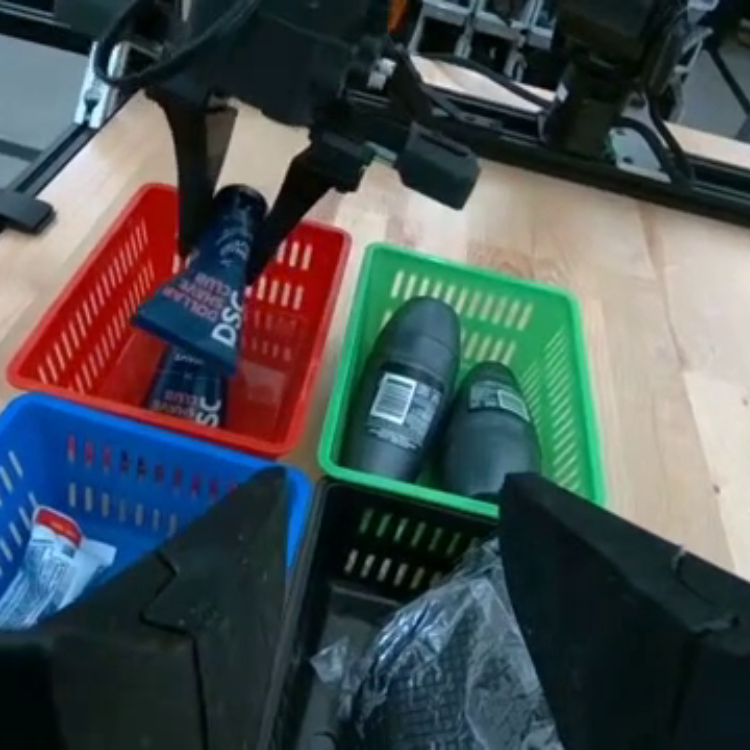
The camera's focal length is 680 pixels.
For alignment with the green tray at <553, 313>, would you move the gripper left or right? Right.
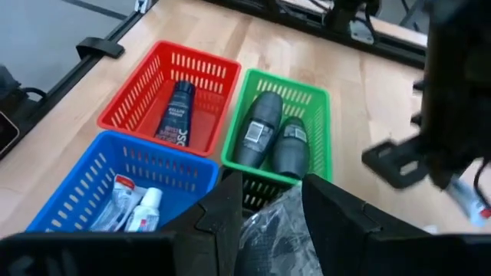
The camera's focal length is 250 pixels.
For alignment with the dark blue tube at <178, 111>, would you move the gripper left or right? Left.
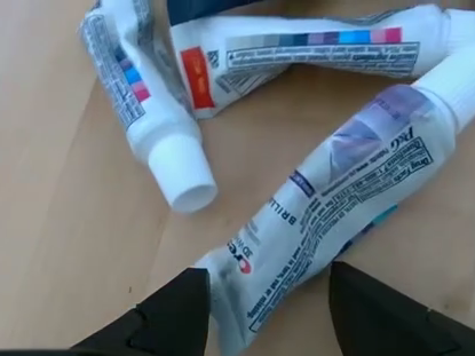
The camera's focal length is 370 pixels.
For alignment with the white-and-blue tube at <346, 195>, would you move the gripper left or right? Right.
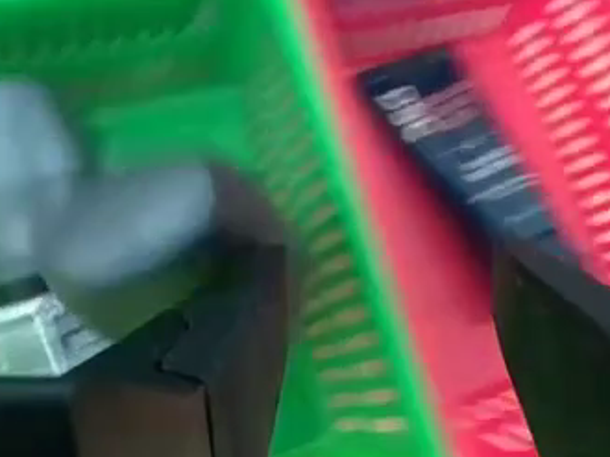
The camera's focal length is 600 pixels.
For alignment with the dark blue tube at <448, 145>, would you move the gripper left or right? Right.
